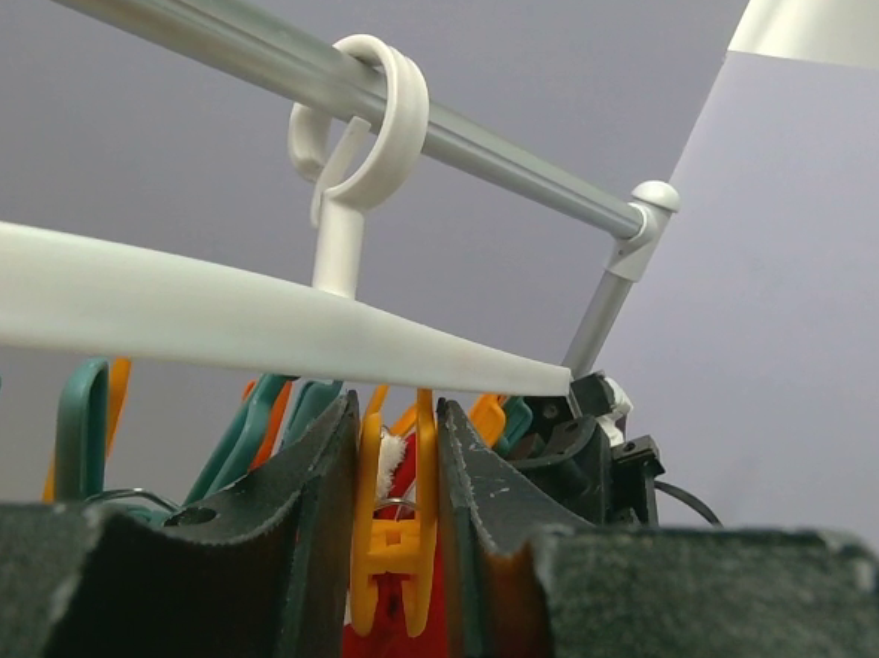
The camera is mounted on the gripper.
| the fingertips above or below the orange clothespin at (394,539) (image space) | above |
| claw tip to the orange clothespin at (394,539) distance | 0.032 meters |
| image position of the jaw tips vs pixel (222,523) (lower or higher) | higher |
